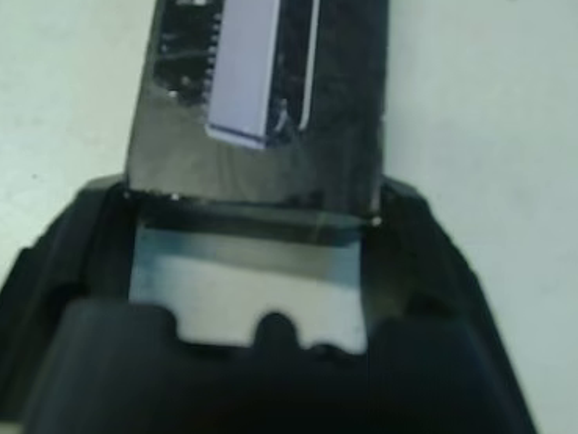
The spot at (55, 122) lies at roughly 5.2 in from the camera.
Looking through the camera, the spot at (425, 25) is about 6.9 in away.
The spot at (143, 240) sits 5.0 in from the camera.
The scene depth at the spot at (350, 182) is 4.0 in.
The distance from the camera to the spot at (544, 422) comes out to 5.5 in.
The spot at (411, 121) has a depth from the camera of 6.3 in.
